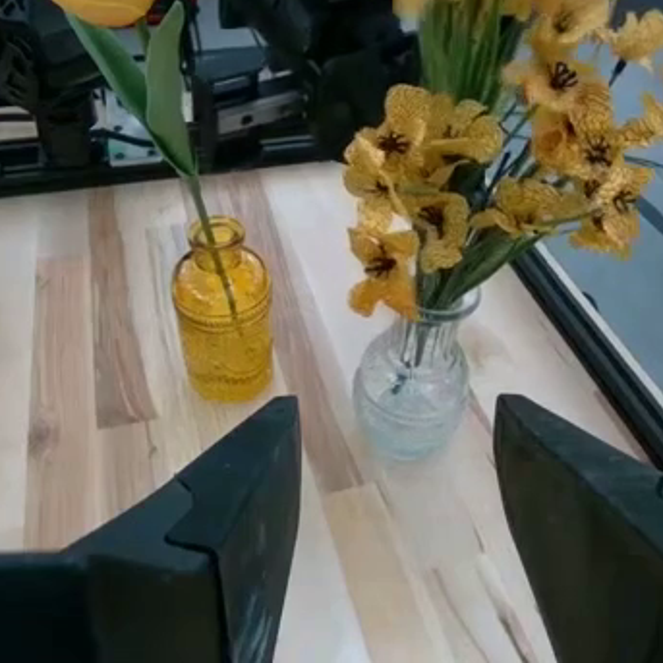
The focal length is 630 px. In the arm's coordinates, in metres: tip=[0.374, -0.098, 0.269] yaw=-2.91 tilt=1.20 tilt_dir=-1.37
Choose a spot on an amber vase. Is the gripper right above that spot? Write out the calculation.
Amber vase: pixel (223, 317)
Spot straight below the gripper: below the image
Offset right in the image ≈ -0.071 m
Offset up in the image ≈ 0.223 m
Image right, in the arm's axes = (cos(yaw), sin(yaw)) = (cos(-2.91), sin(-2.91)) = (-0.973, -0.230)
Image up, in the arm's axes = (-sin(yaw), cos(yaw)) = (0.230, -0.973)
Move = offset right · image right + offset up · image up = -0.071 · (-0.973, -0.230) + 0.223 · (0.230, -0.973) = (0.120, -0.201) m
Target = tip + move = (0.374, -0.098) + (0.120, -0.201) = (0.494, -0.299) m
Length of the move = √(0.120² + (-0.201)²) = 0.234 m
Lined up (within 0.02 m)? 0.234 ≥ 0.02, so no
